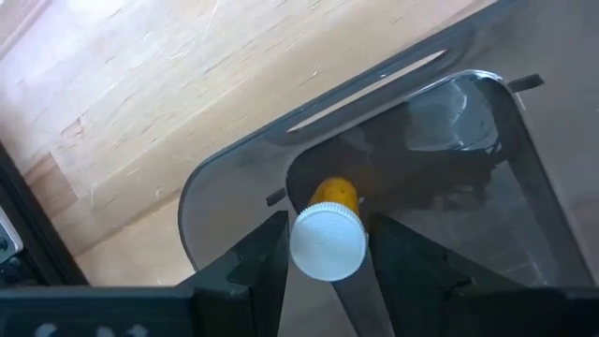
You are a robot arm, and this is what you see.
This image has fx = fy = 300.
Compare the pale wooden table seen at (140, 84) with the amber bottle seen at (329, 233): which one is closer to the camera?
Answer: amber bottle
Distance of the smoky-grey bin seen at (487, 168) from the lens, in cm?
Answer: 14.8
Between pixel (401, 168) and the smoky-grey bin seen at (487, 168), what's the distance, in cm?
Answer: 4.1
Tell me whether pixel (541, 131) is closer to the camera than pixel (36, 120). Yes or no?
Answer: Yes
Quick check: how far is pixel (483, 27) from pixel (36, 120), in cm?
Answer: 28.2
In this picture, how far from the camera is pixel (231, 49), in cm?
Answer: 16.9
